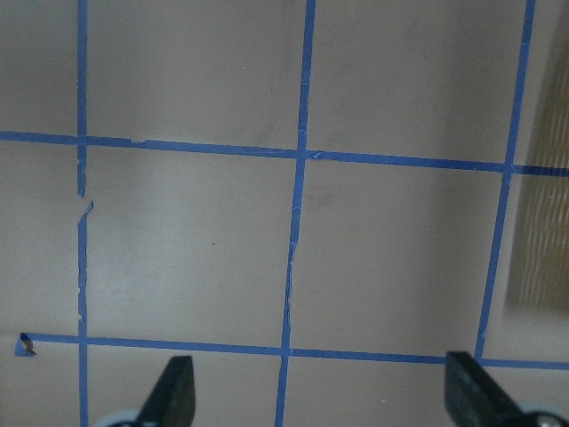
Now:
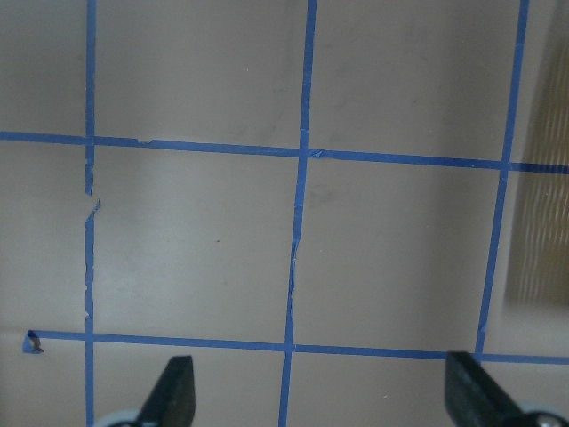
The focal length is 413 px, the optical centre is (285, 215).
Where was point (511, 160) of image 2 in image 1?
[515, 163]
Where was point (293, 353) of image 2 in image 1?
[290, 357]
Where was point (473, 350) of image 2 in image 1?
[473, 354]
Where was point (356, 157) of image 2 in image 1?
[356, 158]
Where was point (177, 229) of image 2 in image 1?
[172, 232]
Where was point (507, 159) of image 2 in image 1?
[510, 162]
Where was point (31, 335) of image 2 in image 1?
[24, 338]
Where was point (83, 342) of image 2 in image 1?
[76, 345]
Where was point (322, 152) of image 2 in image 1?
[320, 153]
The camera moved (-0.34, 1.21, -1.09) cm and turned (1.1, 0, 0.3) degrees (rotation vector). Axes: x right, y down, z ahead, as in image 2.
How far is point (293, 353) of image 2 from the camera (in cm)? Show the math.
In image 1: (290, 357)
Lens distortion: small
Corrected for the turn = (290, 357) rotated by (-1.1, 0, -0.3) degrees = (291, 366)
Shift in y = 366 - 353 = 13 px
Pixels from centre = 366 - 215 = 151 px
Depth = (focal length * move down - pixels from centre * move ahead) / shift = (413 * 1.21 - 151 * (-1.09)) / 13 = (499.73 - (-164.59)) / 13 = 664.32 / 13 = 51.1 cm
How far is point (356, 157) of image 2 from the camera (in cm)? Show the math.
In image 1: (356, 158)
Lens distortion: small
Corrected for the turn = (356, 158) rotated by (-1.1, 0, -0.3) degrees = (356, 166)
Shift in y = 166 - 157 = 9 px, too small to triangulate
Depth ~ 47.5 cm
